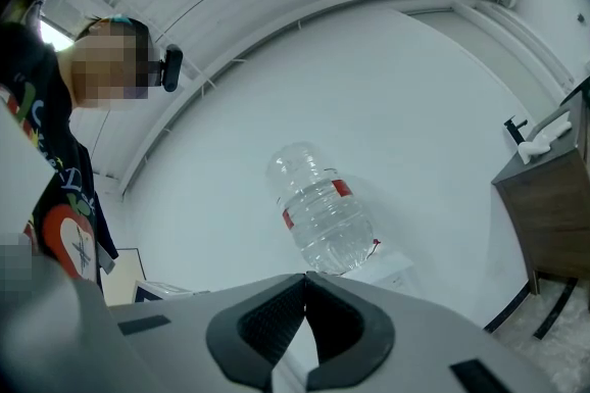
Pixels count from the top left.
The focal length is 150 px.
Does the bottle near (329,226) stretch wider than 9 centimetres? Yes.
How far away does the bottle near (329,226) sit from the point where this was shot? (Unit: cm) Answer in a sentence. The depth of the bottle near (329,226) is 41.9 centimetres.
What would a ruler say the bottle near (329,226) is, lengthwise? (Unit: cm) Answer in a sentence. The true length of the bottle near (329,226), not its pixel size, is 43.1 centimetres.
